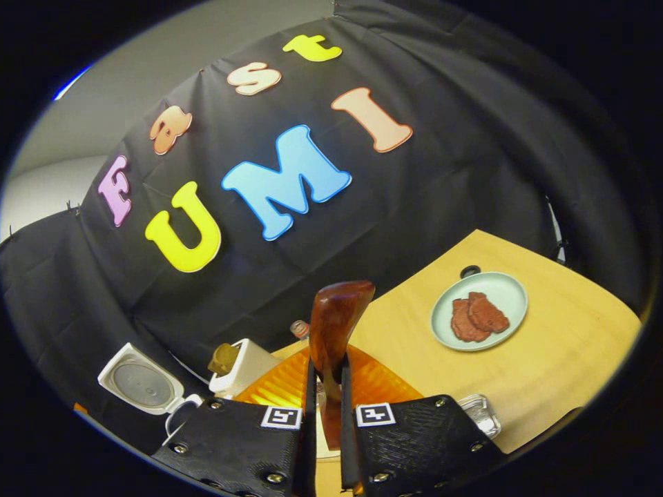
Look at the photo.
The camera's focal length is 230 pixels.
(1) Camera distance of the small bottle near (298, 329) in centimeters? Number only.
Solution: 37.6
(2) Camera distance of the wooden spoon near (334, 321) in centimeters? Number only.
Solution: 8.7
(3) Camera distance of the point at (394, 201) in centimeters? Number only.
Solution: 72.0
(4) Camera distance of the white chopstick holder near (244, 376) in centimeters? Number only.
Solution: 44.5
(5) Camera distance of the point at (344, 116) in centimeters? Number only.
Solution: 64.6
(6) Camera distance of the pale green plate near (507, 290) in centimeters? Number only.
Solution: 33.0
